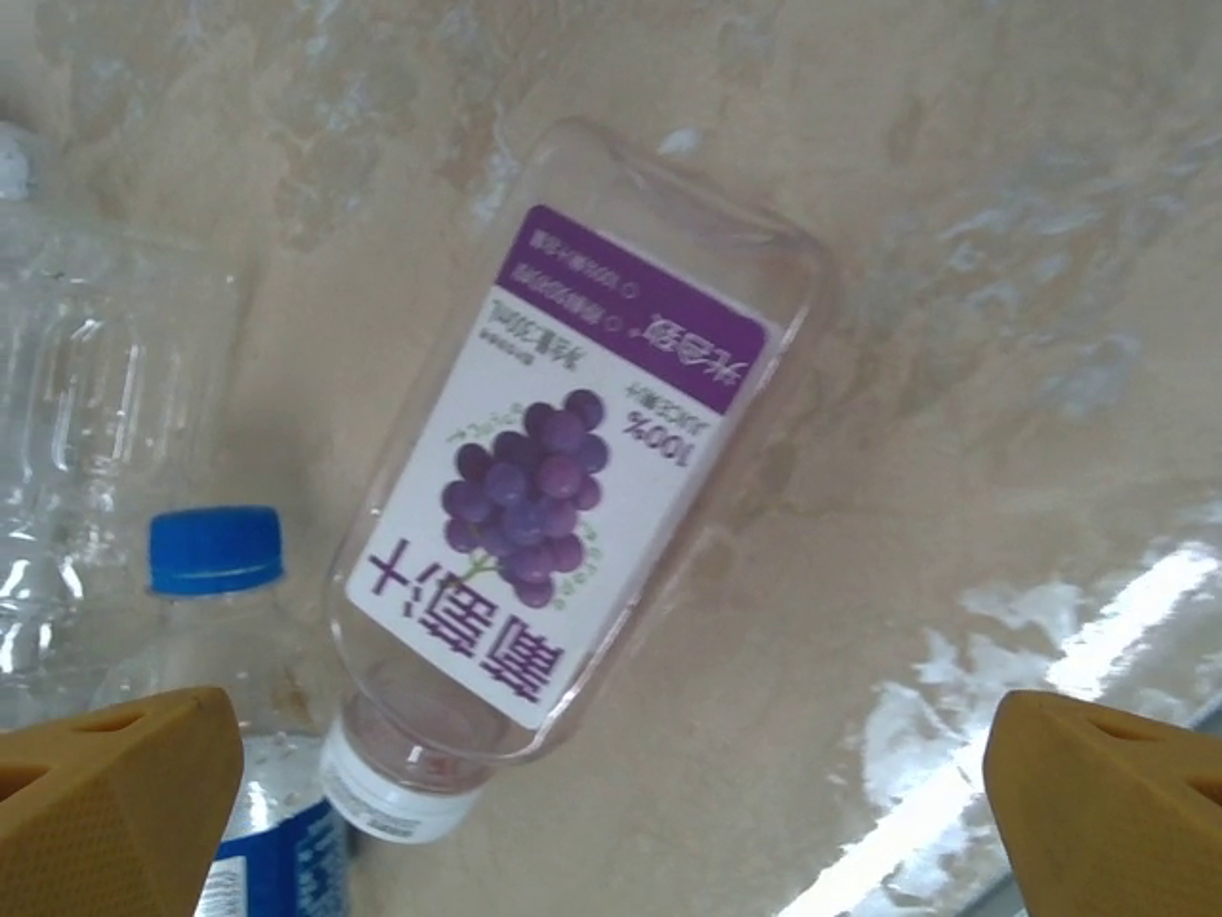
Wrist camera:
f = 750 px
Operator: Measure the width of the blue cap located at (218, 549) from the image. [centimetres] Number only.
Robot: 2.0
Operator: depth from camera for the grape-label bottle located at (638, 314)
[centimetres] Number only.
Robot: 13.8
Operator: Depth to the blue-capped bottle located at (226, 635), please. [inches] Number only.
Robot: 7.6
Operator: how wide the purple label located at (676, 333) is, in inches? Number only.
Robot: 0.7
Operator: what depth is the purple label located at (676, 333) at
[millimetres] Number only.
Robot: 137
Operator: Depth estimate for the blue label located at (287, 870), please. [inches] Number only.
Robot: 6.9
